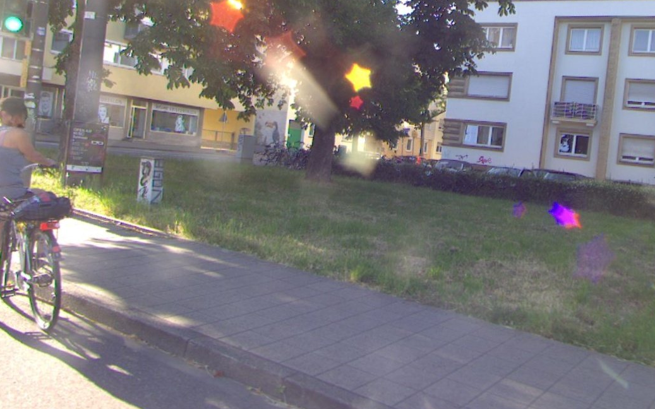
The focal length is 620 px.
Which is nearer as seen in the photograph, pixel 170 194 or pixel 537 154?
pixel 170 194

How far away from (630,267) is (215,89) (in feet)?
27.5

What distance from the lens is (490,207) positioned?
1760 cm

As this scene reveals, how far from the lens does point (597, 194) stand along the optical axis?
64.8 ft

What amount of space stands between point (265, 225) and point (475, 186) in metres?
14.6

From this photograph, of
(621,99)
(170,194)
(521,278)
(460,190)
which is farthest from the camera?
(621,99)

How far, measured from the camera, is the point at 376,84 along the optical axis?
2083 centimetres

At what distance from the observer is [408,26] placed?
16.9 meters

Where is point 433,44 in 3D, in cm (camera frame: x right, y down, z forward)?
(294, -429, 1692)

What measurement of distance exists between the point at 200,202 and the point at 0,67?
32190 mm

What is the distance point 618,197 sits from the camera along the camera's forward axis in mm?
19374

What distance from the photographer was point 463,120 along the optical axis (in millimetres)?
40003

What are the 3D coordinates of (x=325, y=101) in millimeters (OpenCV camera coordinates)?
(-28, -2972, 18811)

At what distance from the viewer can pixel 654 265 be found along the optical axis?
9.31m

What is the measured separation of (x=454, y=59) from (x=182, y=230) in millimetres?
11355

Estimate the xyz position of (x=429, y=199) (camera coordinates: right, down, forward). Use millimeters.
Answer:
(3036, -130, 18258)

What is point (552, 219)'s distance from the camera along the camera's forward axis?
54.2ft

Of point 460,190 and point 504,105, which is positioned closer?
point 460,190

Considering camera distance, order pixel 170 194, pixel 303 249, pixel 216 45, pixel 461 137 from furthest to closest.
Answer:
pixel 461 137, pixel 216 45, pixel 170 194, pixel 303 249

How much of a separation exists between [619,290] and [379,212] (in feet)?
23.5

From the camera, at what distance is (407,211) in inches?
586

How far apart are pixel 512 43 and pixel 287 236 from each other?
109 ft
